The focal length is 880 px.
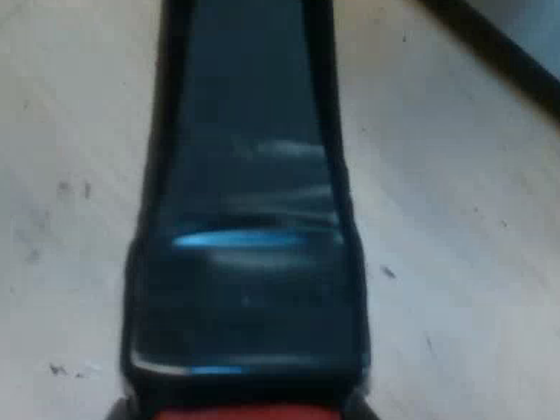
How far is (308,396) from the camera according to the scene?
91mm

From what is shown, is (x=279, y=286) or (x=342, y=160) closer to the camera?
(x=279, y=286)

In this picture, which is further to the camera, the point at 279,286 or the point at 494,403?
the point at 494,403

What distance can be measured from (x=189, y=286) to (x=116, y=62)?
210 mm

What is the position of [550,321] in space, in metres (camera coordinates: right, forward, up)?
(0.084, 0.279, -0.035)

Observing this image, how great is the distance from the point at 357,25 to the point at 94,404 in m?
0.15

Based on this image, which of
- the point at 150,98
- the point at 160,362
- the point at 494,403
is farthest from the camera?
the point at 150,98

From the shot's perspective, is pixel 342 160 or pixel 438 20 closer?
pixel 342 160

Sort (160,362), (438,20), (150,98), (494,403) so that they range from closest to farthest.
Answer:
1. (160,362)
2. (494,403)
3. (150,98)
4. (438,20)

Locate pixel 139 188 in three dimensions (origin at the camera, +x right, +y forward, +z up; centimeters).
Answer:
(-4.4, 27.7, 0.7)

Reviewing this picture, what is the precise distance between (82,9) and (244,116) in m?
0.21

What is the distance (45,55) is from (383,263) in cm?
12.8

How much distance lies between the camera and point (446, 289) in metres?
0.28

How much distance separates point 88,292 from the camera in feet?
0.86

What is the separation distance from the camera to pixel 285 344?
9.2 cm

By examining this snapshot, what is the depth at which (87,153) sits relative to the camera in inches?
10.98

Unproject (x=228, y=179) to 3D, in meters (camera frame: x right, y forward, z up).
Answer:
(-0.006, 0.100, 0.003)

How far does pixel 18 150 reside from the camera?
276 millimetres

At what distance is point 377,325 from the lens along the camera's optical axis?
27.1 centimetres

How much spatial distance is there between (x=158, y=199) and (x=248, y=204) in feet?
0.03

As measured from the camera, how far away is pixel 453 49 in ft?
1.02

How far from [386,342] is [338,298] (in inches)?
7.04

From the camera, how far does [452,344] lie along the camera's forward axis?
0.892ft
